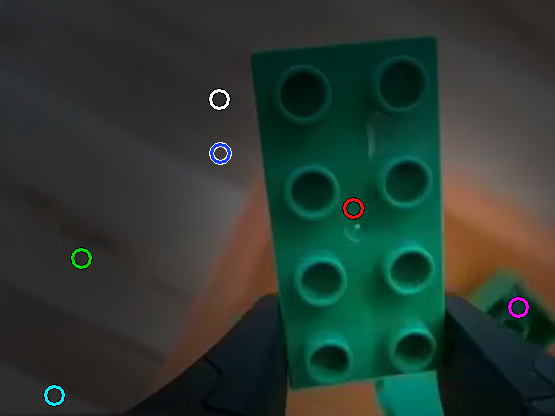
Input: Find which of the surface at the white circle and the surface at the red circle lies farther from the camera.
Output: surface at the white circle
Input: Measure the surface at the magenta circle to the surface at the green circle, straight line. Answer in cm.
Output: 19.4
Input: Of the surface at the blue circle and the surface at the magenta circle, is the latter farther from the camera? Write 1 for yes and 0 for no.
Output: 0
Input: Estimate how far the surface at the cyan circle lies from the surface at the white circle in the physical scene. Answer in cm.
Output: 16.7
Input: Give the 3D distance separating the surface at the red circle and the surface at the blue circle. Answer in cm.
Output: 14.0
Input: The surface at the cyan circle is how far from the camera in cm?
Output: 24.4
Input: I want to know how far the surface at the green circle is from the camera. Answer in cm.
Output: 23.1
